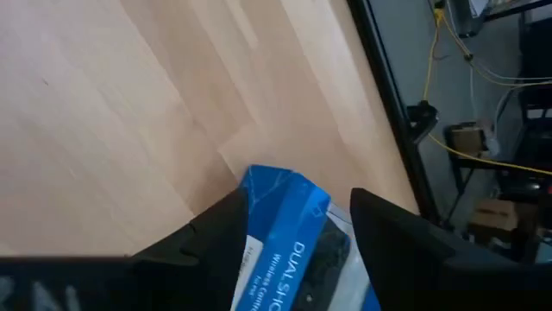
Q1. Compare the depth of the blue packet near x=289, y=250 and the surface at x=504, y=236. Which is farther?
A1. The surface at x=504, y=236.

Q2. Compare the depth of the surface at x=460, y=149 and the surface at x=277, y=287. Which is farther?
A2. The surface at x=460, y=149.

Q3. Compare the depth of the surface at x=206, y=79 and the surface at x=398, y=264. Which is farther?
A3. The surface at x=206, y=79.

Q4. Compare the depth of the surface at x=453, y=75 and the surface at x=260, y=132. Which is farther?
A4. The surface at x=453, y=75.

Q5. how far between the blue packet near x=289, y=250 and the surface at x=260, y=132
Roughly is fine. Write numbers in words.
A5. Eleven centimetres.

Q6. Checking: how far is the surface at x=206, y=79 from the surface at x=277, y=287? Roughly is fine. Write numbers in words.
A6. Seventeen centimetres.

